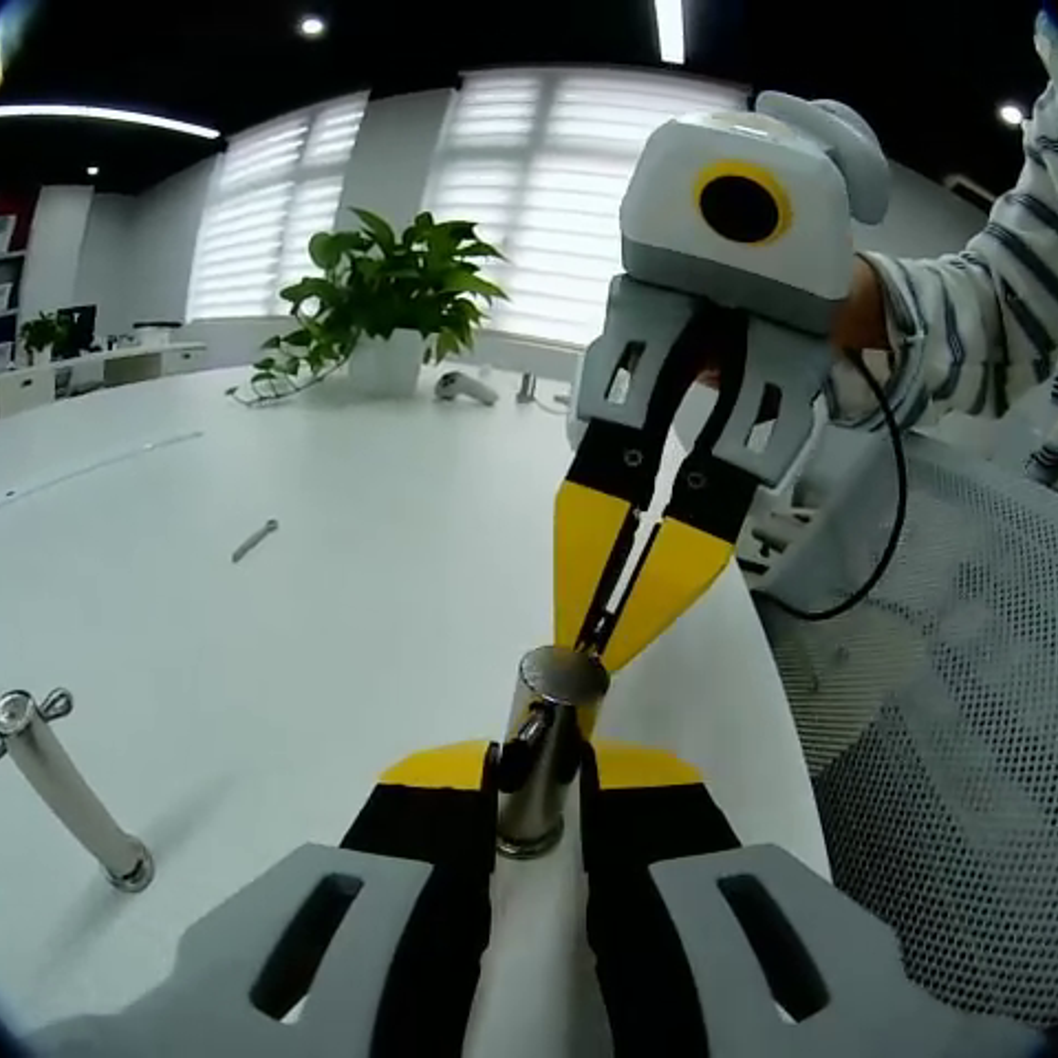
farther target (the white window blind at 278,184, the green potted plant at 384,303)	white window blind
